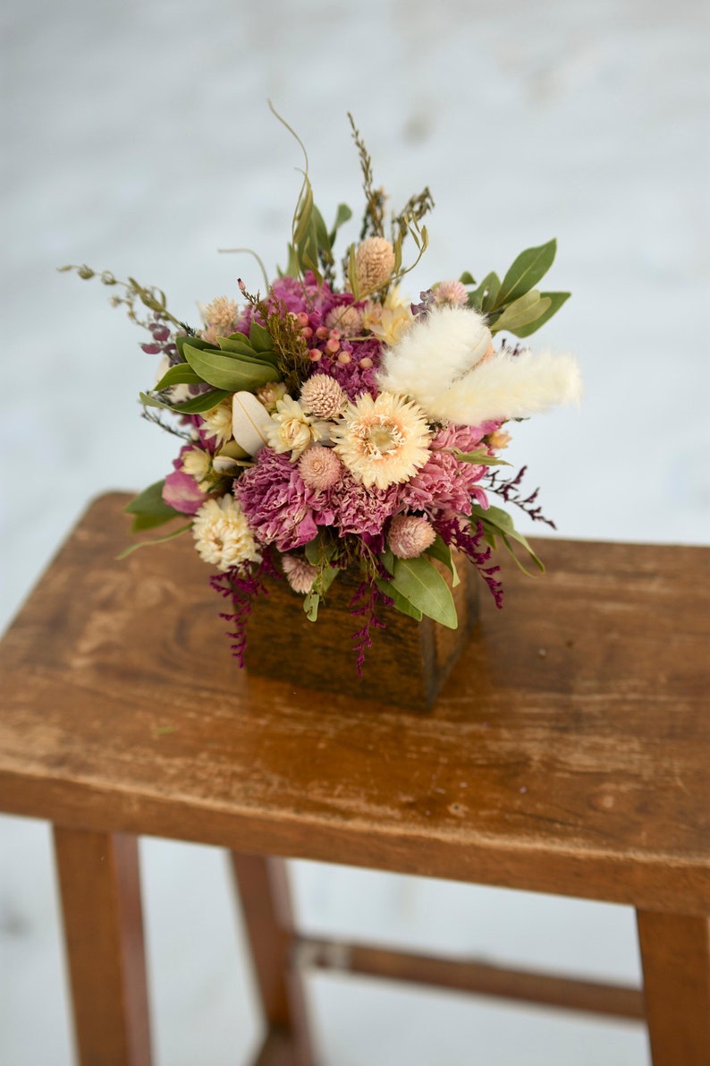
longer object the rustic wooden container seen at (333,652) vs the fluffy cream plume seen at (471,374) = the rustic wooden container
the dried flower arrangement seen at (348,414) width estimate = 10.1 inches
the pink carnation seen at (277,501) estimated length = 2.1 inches
